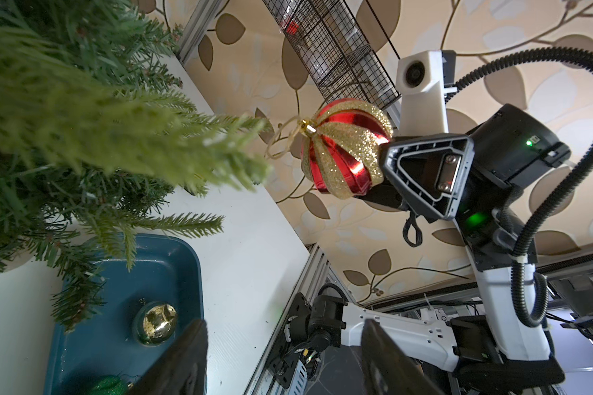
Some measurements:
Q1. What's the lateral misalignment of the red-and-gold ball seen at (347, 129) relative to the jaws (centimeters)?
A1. 5 centimeters right

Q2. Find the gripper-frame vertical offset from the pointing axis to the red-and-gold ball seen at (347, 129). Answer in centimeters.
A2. 6 centimeters up

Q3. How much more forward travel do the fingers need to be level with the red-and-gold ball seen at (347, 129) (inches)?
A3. about 4 inches

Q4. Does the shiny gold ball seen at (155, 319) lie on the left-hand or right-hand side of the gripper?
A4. left

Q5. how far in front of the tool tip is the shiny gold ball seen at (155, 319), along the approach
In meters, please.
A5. about 0.15 meters

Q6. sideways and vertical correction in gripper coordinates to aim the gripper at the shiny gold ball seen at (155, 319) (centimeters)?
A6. 18 centimeters left; 19 centimeters down

